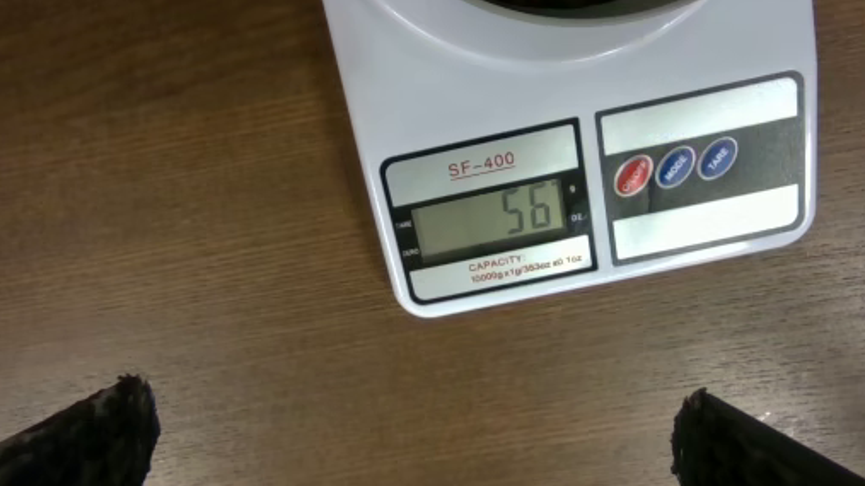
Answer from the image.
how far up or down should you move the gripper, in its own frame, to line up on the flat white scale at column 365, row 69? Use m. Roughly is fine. 0.04 m up
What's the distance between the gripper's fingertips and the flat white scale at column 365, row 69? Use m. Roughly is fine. About 0.12 m
